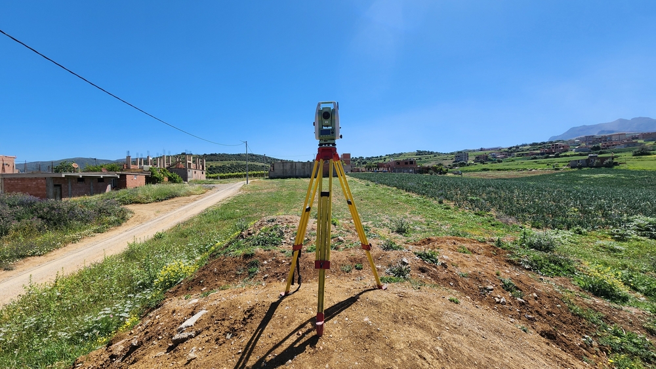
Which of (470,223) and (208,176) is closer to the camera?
(470,223)

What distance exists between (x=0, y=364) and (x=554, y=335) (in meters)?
8.46

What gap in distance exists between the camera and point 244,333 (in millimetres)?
3293

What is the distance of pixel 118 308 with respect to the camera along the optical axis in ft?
17.0

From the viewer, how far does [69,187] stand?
24.6 meters

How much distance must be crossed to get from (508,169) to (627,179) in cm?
3815

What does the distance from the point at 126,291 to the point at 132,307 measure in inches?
43.6

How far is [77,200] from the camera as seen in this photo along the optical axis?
1964cm

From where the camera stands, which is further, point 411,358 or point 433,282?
point 433,282

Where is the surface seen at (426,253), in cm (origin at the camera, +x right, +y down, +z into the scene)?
(240, 167, 629)

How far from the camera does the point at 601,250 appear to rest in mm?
8586

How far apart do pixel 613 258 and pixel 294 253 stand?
9.93 metres

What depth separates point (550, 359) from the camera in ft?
11.3

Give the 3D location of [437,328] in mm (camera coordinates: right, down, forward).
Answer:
(1419, 1867, 3363)

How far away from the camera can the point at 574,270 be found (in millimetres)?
6363

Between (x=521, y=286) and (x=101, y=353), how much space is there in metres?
7.50

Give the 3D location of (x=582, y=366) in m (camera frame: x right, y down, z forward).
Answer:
(3.44, 2.46, 3.50)

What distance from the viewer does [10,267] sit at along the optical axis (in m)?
8.23

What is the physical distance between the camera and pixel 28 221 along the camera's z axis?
39.7 ft

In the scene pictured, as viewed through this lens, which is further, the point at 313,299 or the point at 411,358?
the point at 313,299

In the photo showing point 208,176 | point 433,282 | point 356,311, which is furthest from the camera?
point 208,176

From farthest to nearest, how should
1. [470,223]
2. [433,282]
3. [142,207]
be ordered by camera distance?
[142,207] > [470,223] > [433,282]

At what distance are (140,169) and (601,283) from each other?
175ft
